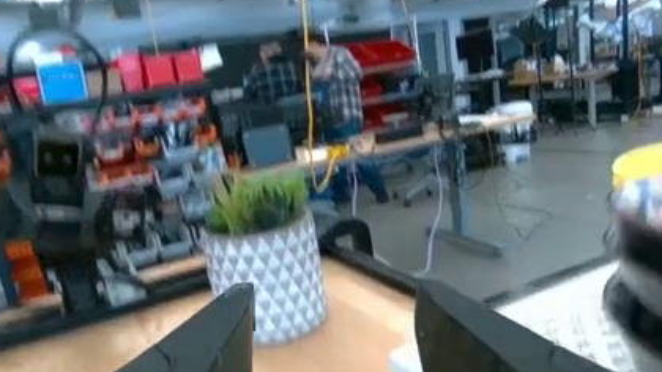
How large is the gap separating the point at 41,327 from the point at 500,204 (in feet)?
12.613

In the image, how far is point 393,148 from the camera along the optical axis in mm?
2656

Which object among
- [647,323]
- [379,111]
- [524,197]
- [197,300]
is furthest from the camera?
[524,197]

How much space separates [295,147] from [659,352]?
2389 millimetres

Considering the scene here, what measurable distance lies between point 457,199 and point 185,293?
2726 mm

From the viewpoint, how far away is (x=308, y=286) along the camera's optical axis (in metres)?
0.554

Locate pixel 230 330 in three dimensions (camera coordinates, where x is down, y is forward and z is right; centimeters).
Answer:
(2.3, 7.8, -1.6)

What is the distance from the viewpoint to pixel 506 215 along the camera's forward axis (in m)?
3.794

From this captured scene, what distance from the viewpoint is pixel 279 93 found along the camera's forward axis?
2.790m

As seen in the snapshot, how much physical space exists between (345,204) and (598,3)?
3406 millimetres

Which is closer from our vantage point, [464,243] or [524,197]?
[464,243]

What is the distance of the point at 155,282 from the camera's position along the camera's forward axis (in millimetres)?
740

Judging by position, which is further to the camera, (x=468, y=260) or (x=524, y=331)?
(x=468, y=260)

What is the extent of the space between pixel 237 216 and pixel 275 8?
4751 millimetres

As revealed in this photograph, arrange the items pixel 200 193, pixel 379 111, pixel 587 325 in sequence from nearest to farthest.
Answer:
pixel 587 325
pixel 200 193
pixel 379 111

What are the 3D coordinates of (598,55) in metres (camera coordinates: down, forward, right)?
(-1.312, 5.516, 2.693)

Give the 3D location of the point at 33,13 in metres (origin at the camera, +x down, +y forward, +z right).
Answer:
(-1.518, 4.302, -2.609)

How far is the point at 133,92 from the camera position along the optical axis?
2.055 m

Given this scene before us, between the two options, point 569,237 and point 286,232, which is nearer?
point 286,232

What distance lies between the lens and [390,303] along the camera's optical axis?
0.609m

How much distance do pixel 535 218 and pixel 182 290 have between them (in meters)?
3.335

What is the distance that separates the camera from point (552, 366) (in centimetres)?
7.0

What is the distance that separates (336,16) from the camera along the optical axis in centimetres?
510.6
